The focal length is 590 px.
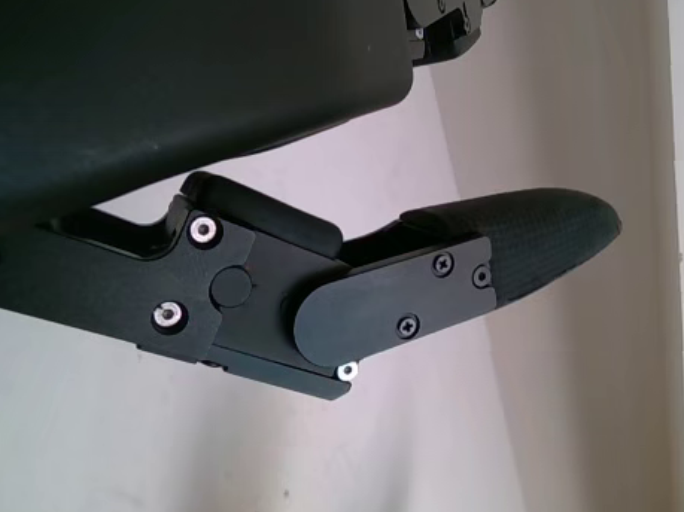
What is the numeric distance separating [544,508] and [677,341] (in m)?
0.26

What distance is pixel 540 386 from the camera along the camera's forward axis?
0.56 meters

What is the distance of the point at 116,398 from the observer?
0.19 m

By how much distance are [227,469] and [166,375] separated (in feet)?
0.17

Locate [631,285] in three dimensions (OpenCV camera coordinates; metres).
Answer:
(0.247, 0.025, 0.491)

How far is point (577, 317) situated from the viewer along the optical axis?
20.53 inches

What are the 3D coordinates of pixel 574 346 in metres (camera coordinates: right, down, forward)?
(0.214, 0.083, 0.534)

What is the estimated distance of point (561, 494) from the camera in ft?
2.00

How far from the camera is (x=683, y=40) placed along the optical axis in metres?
0.37

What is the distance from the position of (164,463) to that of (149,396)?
0.083 ft

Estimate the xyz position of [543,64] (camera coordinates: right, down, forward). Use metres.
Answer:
(0.157, -0.149, 0.442)

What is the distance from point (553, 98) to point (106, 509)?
41.2 centimetres

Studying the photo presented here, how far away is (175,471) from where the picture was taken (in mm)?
215

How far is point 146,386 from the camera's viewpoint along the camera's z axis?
0.672 feet

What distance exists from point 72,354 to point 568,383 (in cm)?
48.5

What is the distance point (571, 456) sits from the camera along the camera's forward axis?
58.5 cm

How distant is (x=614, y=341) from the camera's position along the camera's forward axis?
20.45 inches
